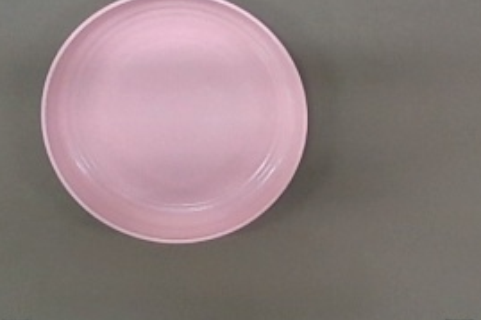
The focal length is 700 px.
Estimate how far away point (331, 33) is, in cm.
53.6
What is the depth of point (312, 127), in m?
0.55
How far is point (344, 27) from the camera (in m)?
0.54
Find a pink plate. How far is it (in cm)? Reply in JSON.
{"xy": [176, 115], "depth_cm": 54.3}
